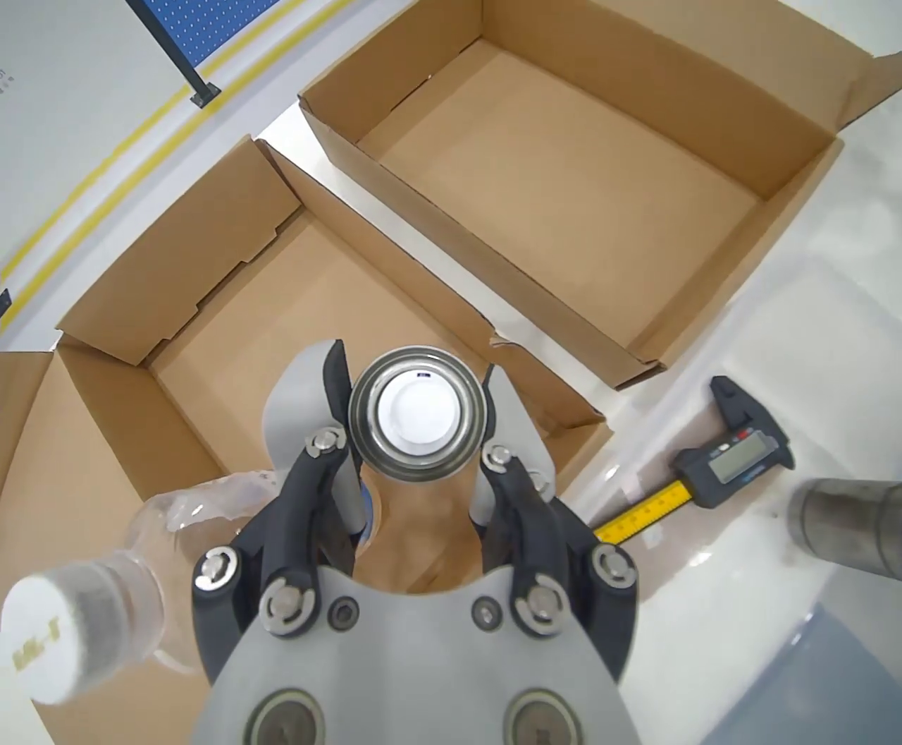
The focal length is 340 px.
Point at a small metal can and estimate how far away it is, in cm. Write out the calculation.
Position in the image: (418, 404)
Opposite edges: (348, 408), (485, 419)
Apparent size = √((485 − 348)² + (419 − 408)²) = 137 px
Physical size ≈ 4.5 cm
Distance = focal length × physical size ÷ apparent size = 340 × 4.5 ÷ 137 = 11.2 cm
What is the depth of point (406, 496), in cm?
23.7
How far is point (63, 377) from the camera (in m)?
0.23
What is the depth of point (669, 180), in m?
0.26
